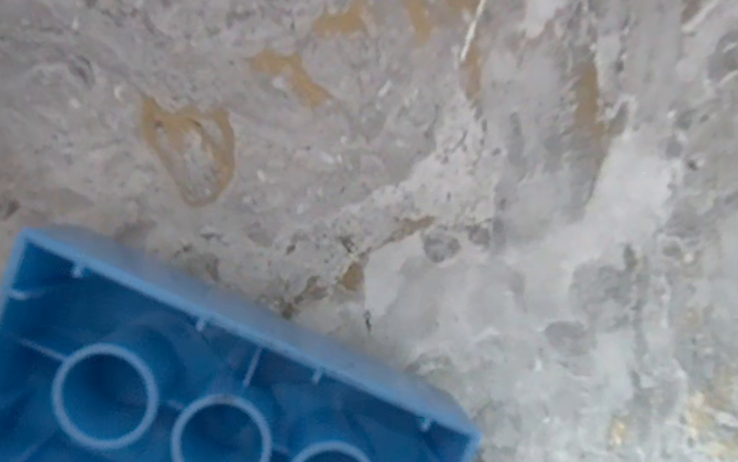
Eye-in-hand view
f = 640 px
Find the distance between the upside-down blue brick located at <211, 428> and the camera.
Looks like 3.5 in.

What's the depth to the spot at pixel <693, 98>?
I'd estimate 4.4 in.

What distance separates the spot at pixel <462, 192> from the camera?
It's 4.3 in away.

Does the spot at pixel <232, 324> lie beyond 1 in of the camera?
Yes

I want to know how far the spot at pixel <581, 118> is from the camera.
Its depth is about 4.3 in.

